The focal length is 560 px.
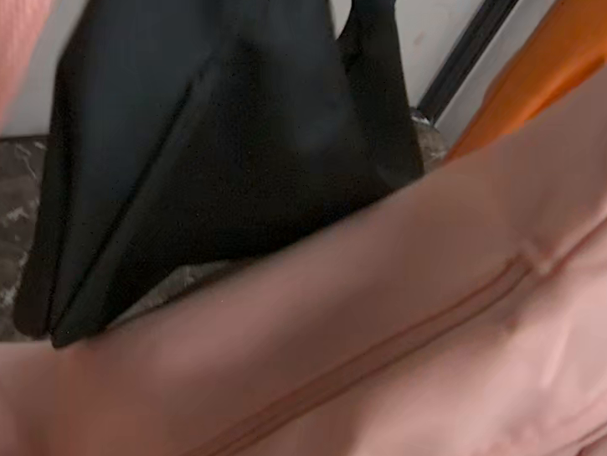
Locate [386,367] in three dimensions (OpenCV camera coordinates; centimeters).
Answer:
(1.8, 3.1, 13.9)

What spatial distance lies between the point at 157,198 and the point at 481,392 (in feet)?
0.289

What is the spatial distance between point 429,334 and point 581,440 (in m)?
0.038

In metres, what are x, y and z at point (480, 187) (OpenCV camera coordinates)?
(0.040, -0.009, 0.147)

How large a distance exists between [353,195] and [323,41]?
50 mm

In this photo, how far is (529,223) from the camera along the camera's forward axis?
13.5cm

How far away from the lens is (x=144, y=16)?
4.56 inches

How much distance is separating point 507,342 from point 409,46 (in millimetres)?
823

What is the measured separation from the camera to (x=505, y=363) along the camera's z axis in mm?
129

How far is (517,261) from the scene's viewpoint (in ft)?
0.436

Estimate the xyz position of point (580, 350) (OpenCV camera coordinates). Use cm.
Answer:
(5.5, 2.4, 13.0)

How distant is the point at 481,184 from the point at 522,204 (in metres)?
0.012

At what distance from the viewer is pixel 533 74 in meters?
0.228

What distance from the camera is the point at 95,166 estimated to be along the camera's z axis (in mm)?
134

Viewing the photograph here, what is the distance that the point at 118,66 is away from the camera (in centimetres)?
12.1

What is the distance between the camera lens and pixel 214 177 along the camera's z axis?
149mm

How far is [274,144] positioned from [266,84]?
1.8cm

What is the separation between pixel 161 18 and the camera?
0.385 feet
